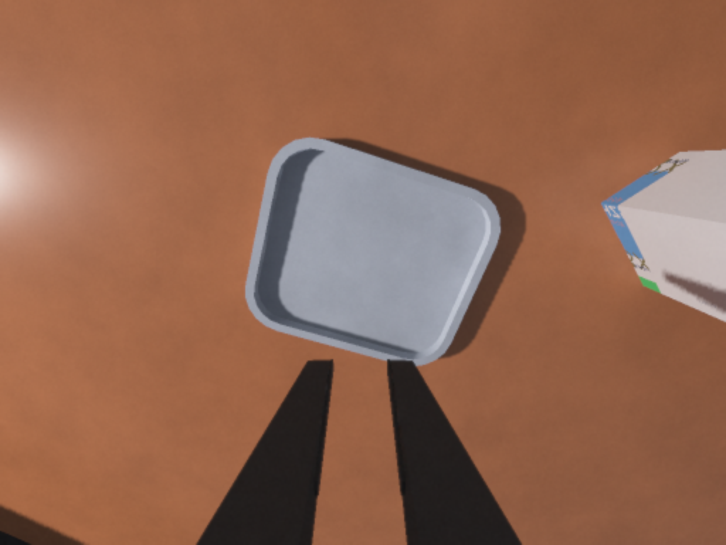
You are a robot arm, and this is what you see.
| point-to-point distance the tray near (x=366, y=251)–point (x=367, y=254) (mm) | 2 |
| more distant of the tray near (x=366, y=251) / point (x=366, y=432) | point (x=366, y=432) |
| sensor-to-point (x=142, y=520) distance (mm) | 307 |
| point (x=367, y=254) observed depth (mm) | 211 |
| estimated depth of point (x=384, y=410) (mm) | 258 |
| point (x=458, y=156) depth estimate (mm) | 192 |
